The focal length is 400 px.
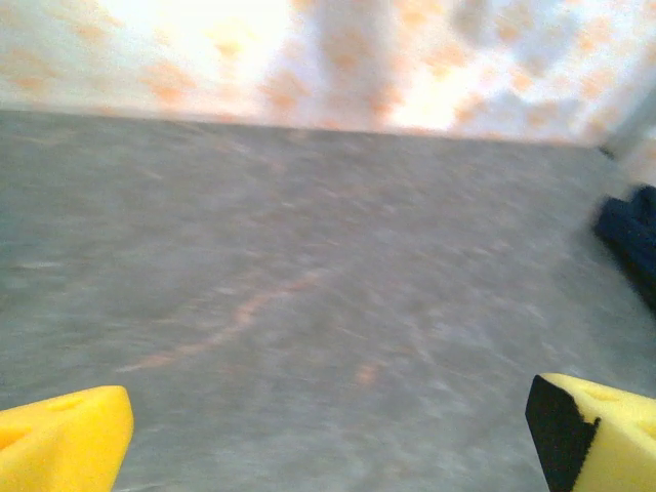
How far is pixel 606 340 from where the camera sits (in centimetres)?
41.3

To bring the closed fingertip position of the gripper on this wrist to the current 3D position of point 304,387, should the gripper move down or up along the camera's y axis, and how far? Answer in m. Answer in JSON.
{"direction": "down", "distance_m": 0.074}

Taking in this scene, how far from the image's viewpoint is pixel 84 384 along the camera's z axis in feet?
0.910

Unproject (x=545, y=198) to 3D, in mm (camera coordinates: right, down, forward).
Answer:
(312, -68, 561)

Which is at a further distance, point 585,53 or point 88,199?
point 585,53

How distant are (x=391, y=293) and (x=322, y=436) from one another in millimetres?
151

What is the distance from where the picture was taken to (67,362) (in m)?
0.284

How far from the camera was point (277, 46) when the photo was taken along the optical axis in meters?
0.472

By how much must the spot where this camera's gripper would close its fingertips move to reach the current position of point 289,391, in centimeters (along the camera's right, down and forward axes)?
(-2.7, 7.5, 21.4)

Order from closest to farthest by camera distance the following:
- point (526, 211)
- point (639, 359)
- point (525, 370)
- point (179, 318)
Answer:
point (179, 318)
point (525, 370)
point (639, 359)
point (526, 211)

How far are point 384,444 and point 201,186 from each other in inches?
11.91

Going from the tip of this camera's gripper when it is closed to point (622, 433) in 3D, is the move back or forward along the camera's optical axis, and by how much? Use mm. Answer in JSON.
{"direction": "back", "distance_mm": 28}

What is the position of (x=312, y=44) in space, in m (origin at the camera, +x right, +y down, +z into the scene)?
(-0.013, -0.242, 0.479)

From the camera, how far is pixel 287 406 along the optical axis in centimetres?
29.9

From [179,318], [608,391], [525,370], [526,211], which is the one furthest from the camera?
[526,211]

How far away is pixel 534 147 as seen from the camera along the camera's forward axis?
2.140 feet

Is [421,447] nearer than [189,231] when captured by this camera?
Yes

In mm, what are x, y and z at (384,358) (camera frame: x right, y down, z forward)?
(53, 95, 344)

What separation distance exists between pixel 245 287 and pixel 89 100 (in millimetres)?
308

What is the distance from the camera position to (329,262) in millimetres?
397

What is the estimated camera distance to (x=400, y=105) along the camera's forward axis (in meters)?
0.574

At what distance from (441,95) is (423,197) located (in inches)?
7.14

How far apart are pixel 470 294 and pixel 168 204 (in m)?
0.319

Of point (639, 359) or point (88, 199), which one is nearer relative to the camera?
point (88, 199)

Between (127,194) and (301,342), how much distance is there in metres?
0.228

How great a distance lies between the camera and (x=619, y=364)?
39.8cm

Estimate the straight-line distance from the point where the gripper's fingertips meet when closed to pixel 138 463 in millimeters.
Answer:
226
